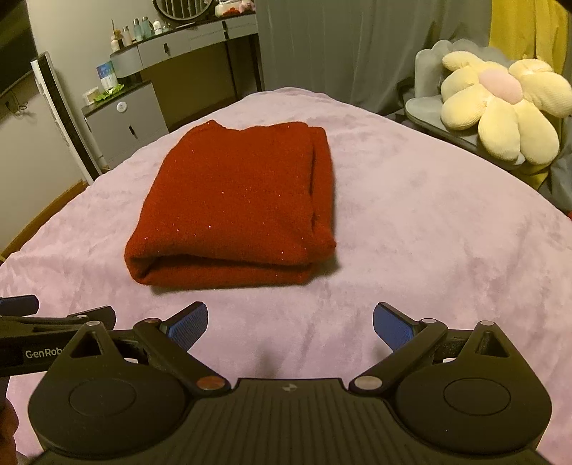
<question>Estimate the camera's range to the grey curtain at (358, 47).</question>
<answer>99.9 cm</answer>
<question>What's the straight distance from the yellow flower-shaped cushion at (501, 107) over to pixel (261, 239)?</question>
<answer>80.6 cm</answer>
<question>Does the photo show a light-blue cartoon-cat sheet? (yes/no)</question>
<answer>no</answer>
